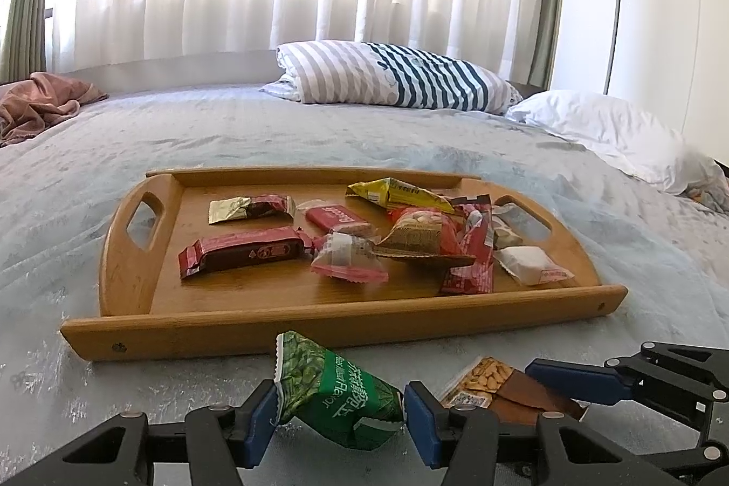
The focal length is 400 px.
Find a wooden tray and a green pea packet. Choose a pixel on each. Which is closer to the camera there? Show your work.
Wooden tray: pixel (192, 328), depth ≈ 18.5 cm
Green pea packet: pixel (348, 405), depth ≈ 13.5 cm
Compare the depths: 13.5 < 18.5
Closer: green pea packet
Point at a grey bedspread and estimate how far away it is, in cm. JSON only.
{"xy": [10, 225], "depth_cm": 29.3}
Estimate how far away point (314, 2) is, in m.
1.31
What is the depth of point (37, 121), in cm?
72.2
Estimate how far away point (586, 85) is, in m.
1.29
